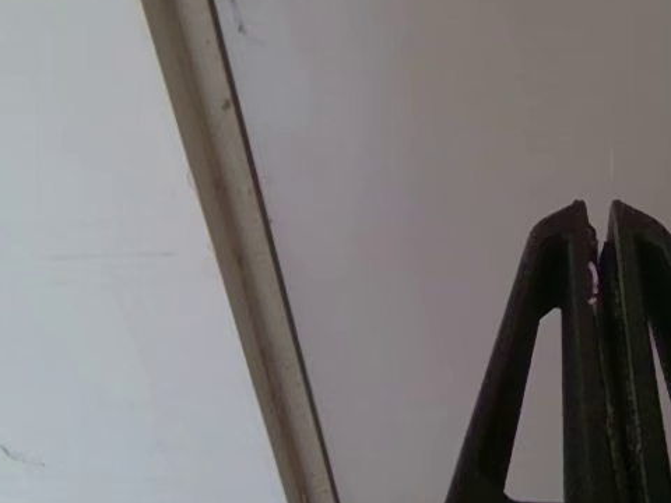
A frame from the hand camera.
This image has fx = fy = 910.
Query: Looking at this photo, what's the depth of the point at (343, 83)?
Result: around 25.4 in
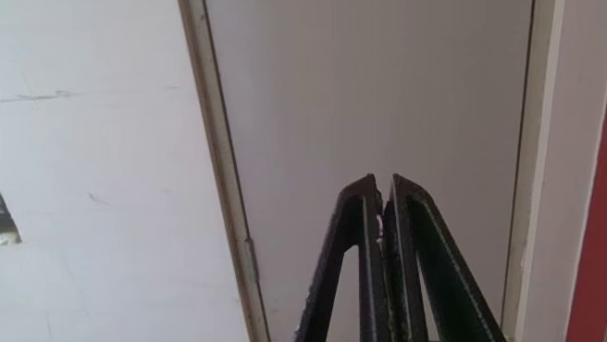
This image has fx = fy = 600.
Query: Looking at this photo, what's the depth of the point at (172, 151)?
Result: around 42.0 in
